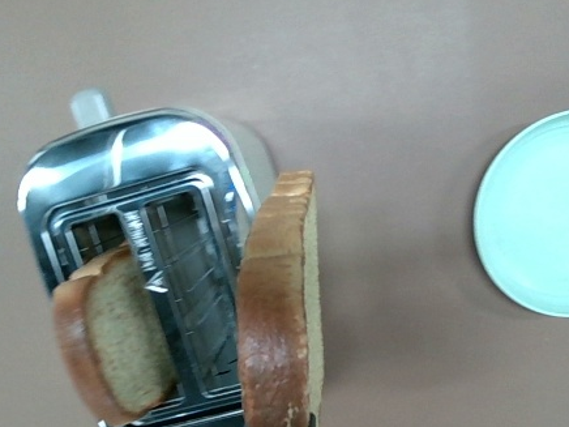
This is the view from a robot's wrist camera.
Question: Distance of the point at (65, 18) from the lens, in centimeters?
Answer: 50.0 cm

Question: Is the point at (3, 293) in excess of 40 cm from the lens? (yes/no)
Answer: yes

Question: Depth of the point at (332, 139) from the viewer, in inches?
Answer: 19.4 in

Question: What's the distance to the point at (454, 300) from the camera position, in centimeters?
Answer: 50.3 cm

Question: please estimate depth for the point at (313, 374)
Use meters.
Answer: 0.180 m

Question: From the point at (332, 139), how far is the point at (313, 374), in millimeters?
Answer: 341 mm

